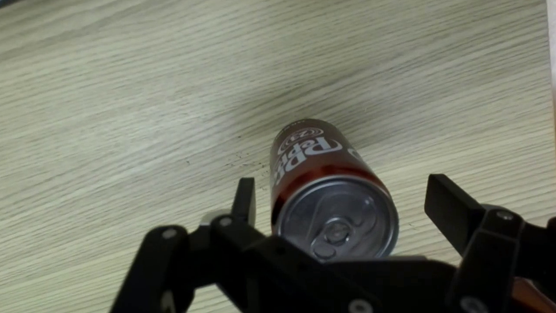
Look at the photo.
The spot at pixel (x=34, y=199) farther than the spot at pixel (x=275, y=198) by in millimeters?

approximately 104mm

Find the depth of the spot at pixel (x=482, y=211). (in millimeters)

approximately 125mm

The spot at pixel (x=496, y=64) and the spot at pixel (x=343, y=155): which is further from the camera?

the spot at pixel (x=496, y=64)

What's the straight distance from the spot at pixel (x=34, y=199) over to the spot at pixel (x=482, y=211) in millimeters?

approximately 296mm

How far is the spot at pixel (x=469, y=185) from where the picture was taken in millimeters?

approximately 251mm

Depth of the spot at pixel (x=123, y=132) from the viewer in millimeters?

approximately 233mm

